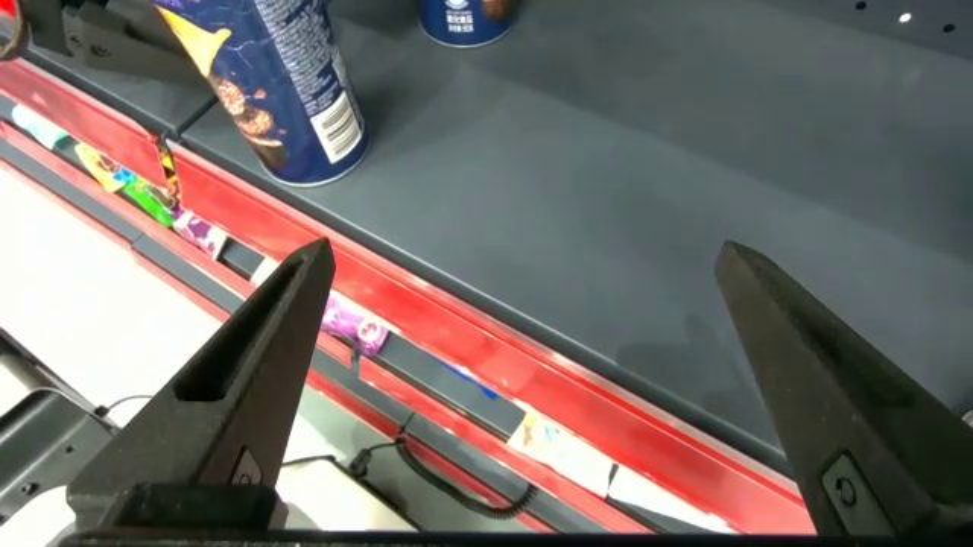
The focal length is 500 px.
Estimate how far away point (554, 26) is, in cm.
34.0
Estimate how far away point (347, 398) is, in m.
1.058
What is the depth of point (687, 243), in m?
0.254
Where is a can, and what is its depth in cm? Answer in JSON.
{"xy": [259, 43], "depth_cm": 19.5}
